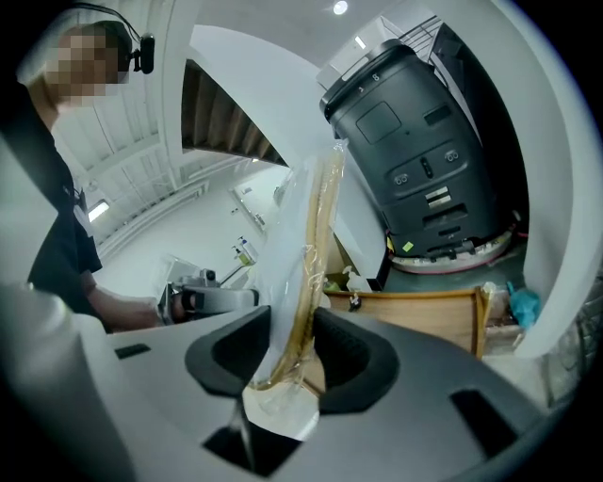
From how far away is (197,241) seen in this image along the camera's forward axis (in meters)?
2.437

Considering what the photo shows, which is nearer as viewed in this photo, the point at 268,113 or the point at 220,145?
the point at 268,113

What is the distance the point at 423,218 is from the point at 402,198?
0.134 metres

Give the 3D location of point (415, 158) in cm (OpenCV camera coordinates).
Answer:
(46.3, -31.6, 40.8)

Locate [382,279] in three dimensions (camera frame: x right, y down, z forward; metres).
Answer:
(0.522, 0.236, 0.772)

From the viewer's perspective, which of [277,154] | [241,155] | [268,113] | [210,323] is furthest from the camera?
[277,154]

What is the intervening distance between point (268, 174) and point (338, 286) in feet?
11.620

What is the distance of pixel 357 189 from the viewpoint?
0.841 metres

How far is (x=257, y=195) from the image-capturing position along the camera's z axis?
3.324 m

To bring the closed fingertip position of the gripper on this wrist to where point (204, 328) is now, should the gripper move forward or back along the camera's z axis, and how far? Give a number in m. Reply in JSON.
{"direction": "back", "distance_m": 0.049}

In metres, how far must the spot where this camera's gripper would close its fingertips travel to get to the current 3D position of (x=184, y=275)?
0.180

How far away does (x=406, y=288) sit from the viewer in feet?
2.109

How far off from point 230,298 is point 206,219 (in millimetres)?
3067

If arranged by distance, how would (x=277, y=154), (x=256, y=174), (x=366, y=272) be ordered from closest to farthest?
1. (x=366, y=272)
2. (x=277, y=154)
3. (x=256, y=174)

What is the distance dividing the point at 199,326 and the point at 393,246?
0.908 m

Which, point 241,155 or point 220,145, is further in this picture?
point 241,155

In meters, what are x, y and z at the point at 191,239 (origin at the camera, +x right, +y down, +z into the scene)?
(-2.004, -0.014, 2.386)

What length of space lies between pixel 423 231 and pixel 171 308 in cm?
85.6

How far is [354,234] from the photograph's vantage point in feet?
2.327

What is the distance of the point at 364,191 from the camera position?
2.914 ft

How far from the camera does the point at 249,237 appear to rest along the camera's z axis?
3.006m

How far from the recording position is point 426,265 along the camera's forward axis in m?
0.559

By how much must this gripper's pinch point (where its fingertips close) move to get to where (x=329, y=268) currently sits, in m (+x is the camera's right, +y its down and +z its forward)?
(0.214, 0.125, 0.757)

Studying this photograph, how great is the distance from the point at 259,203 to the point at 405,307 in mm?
3399

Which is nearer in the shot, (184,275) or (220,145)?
(184,275)

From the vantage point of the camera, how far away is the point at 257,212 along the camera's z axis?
3.230 m

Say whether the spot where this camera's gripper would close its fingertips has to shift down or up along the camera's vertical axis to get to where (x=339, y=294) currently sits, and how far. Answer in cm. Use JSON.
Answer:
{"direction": "down", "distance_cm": 13.0}
